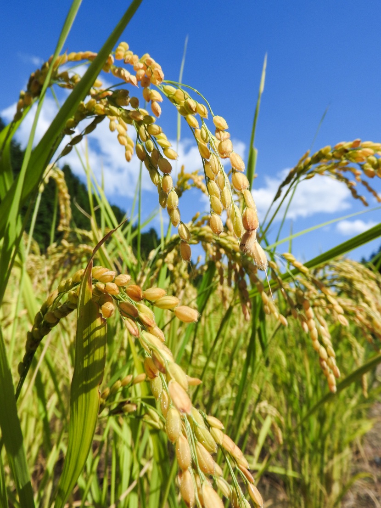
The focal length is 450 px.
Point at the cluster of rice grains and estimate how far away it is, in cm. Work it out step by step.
Pixel: (156, 139)
Edges: (58, 56), (266, 259)
Size in pixels = √((266 − 58)² + (259 − 56)²) = 291 px
Physical size ≈ 8.2 cm
Depth = focal length × physical size ÷ size in pixels = 450 × 8.2 ÷ 291 = 12.7 cm
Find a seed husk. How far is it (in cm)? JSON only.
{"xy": [173, 424], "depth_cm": 9.1}
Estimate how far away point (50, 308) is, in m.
0.120
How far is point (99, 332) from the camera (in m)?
0.108
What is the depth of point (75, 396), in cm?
11.2
